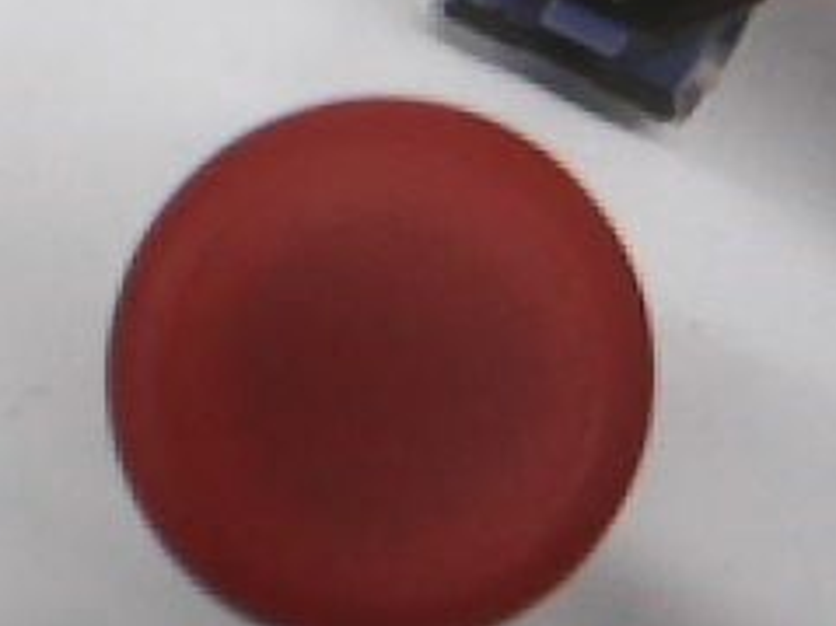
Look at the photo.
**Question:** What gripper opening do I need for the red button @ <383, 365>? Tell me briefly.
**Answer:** My estimate is 38 mm.

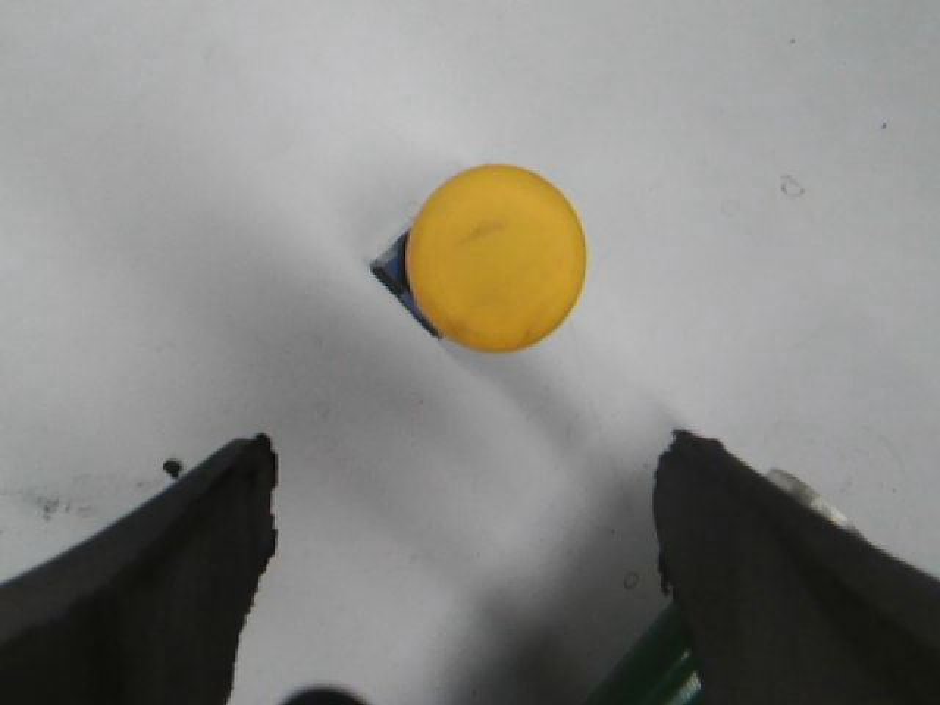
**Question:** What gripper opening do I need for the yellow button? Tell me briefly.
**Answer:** My estimate is 38 mm.

